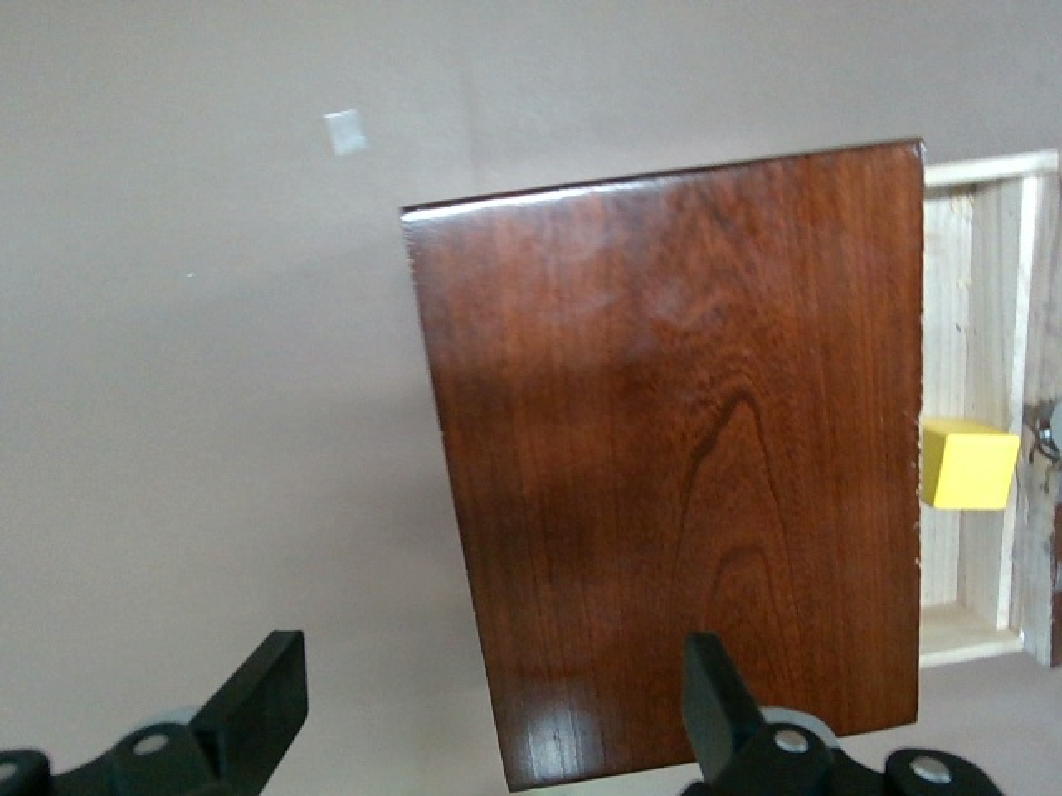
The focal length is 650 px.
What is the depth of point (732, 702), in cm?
11.6
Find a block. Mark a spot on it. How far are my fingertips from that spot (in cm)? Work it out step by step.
Where the fingertips would meet: at (495, 648), depth ≈ 16.4 cm
Block: at (968, 456), depth ≈ 39.7 cm
Forward = object depth − fingertip depth = 39.7 − 16.4 = 23.3 cm
Right of the fingertips ≈ 27.9 cm
Down from the fingertips ≈ -3.0 cm
Total distance = √(forward² + right² + down²) = √(23.3² + 27.9² + (-3.0)²) = 36.5 cm
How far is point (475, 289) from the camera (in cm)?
31.3
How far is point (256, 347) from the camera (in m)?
0.517
